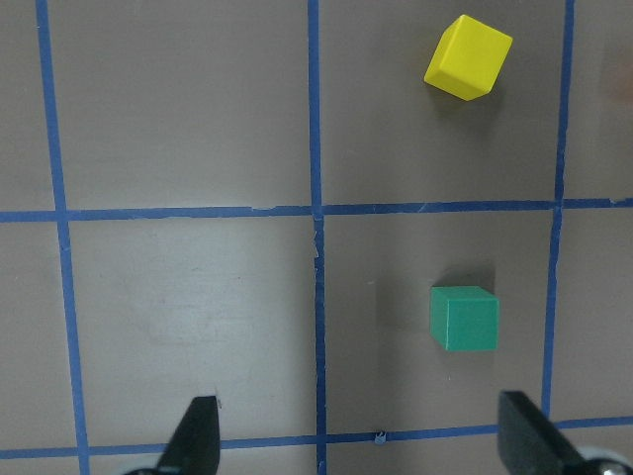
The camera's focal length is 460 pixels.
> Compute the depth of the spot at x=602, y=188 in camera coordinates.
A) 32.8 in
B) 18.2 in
B) 18.2 in
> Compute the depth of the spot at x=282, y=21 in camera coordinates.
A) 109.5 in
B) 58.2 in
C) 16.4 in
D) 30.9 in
C) 16.4 in
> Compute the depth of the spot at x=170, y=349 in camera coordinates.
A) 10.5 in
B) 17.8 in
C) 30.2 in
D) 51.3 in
B) 17.8 in
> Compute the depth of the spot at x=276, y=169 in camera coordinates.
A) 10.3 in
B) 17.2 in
B) 17.2 in
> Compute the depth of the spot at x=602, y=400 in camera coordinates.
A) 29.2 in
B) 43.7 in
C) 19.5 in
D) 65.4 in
C) 19.5 in
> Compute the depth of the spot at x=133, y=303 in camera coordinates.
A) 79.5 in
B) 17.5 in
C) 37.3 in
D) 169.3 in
B) 17.5 in
